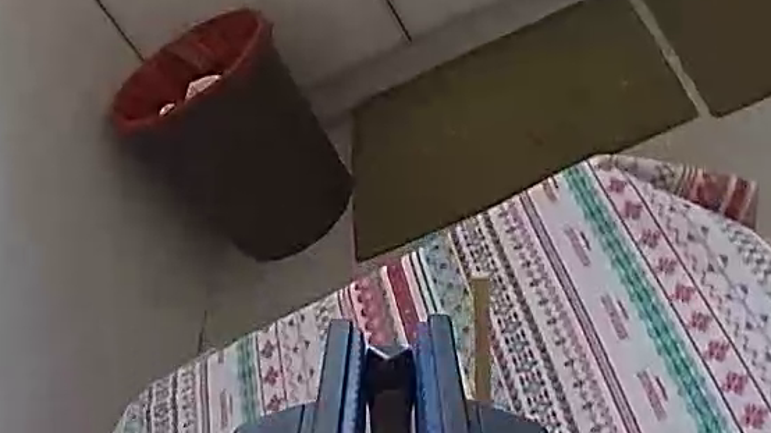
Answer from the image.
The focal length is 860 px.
How far is the red-rimmed bin near [238, 145] from me, looking through this camera? A rough figure will do. Spell it out.
one thousand one hundred twenty-eight millimetres
What's the red-rimmed bin near [238, 145]'s width? A rough figure will do. Spell it out.
two hundred twenty-seven millimetres
What's the span of the red-rimmed bin near [238, 145] along its longest direction? A rough figure will do. Spell it out.
three hundred sixty-seven millimetres
How much distance separates the camera from the cloth near [756, 397]? A rough figure will do. Spell it out.
four hundred fifty-eight millimetres
